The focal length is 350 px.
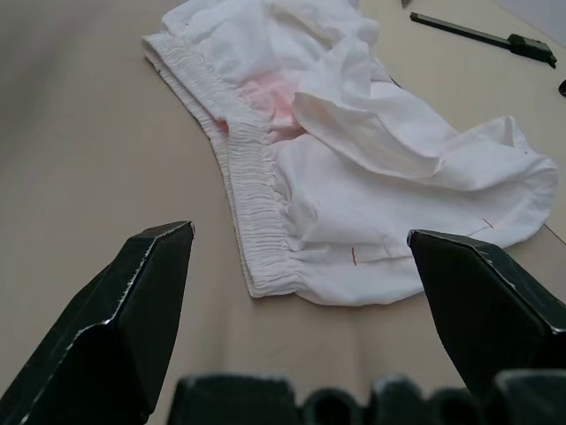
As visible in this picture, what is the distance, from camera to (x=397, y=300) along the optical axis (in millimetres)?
212

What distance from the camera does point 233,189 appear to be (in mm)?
230

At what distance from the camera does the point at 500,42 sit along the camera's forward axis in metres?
0.53

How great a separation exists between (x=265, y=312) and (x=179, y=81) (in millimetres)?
203

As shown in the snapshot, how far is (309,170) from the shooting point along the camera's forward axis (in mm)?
251

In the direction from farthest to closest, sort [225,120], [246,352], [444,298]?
1. [225,120]
2. [246,352]
3. [444,298]

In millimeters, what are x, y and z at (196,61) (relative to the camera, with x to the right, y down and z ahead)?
(-69, -128, 303)

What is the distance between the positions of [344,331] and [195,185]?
0.419 feet

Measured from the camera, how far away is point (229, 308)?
18.5 centimetres

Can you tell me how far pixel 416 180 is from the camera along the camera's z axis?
0.876 feet

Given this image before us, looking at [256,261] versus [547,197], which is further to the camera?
[547,197]

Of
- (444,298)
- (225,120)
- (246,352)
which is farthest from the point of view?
(225,120)

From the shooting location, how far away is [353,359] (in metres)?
0.18

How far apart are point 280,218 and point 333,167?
0.06m

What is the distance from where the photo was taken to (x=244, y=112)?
27.6 centimetres

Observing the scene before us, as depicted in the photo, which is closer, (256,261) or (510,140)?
(256,261)

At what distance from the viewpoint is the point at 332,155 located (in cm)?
26.5

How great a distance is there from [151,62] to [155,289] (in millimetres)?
279

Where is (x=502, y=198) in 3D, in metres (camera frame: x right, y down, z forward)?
(0.189, -0.008, 0.290)

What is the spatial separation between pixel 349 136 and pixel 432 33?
0.33 metres

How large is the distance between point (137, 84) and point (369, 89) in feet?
0.67

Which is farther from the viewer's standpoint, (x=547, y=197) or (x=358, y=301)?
(x=547, y=197)

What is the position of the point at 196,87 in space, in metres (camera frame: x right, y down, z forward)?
(-0.065, -0.099, 0.285)
